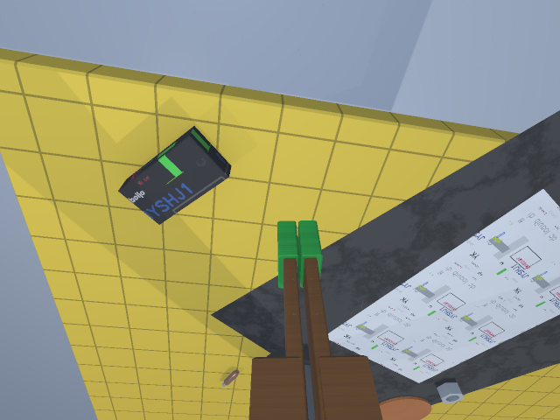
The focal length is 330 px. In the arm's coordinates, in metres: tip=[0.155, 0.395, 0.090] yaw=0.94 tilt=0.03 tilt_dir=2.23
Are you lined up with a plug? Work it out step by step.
Plug: pixel (230, 378)
Going straight down, the gripper lands at: (286, 135)
Offset right in the picture ~ -0.078 m
Offset up in the picture ~ -0.374 m
Picture right, in the arm's axes = (cos(yaw), sin(yaw)) = (cos(0.94), sin(0.94)) = (0.590, 0.808)
Picture up, in the arm's axes = (-sin(yaw), cos(yaw)) = (-0.808, 0.590)
Move = offset right * picture right + offset up * picture up = -0.078 * (0.590, 0.808) + (-0.374) * (-0.808, 0.590) = (0.256, -0.284) m
Target = tip + move = (0.155, 0.395) + (0.256, -0.284) = (0.411, 0.111) m
Length of the move = sqrt(0.256**2 + (-0.284)**2) = 0.382 m
Lined up (within 0.02 m)? 0.382 >= 0.02, so no
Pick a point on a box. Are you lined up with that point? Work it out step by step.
Box: pixel (176, 177)
Going straight down, the gripper lands at: (286, 135)
Offset right in the picture ~ -0.089 m
Offset up in the picture ~ -0.027 m
Picture right, in the arm's axes = (cos(yaw), sin(yaw)) = (cos(0.94), sin(0.94)) = (0.590, 0.808)
Picture up, in the arm's axes = (-sin(yaw), cos(yaw)) = (-0.808, 0.590)
Move = offset right * picture right + offset up * picture up = -0.089 * (0.590, 0.808) + (-0.027) * (-0.808, 0.590) = (-0.031, -0.088) m
Target = tip + move = (0.155, 0.395) + (-0.031, -0.088) = (0.124, 0.307) m
Length of the move = sqrt((-0.031)**2 + (-0.088)**2) = 0.093 m
Lined up (within 0.02 m)? 0.093 >= 0.02, so no
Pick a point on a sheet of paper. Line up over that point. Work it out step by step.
Sheet of paper: pixel (466, 297)
Going straight down, the gripper lands at: (286, 135)
Offset right in the picture ~ 0.221 m
Offset up in the picture ~ -0.209 m
Picture right, in the arm's axes = (cos(yaw), sin(yaw)) = (cos(0.94), sin(0.94)) = (0.590, 0.808)
Picture up, in the arm's axes = (-sin(yaw), cos(yaw)) = (-0.808, 0.590)
Move = offset right * picture right + offset up * picture up = 0.221 * (0.590, 0.808) + (-0.209) * (-0.808, 0.590) = (0.299, 0.055) m
Target = tip + move = (0.155, 0.395) + (0.299, 0.055) = (0.454, 0.450) m
Length of the move = sqrt(0.299**2 + 0.055**2) = 0.304 m
Lined up before the move (within 0.02 m)? 0.304 >= 0.02, so no
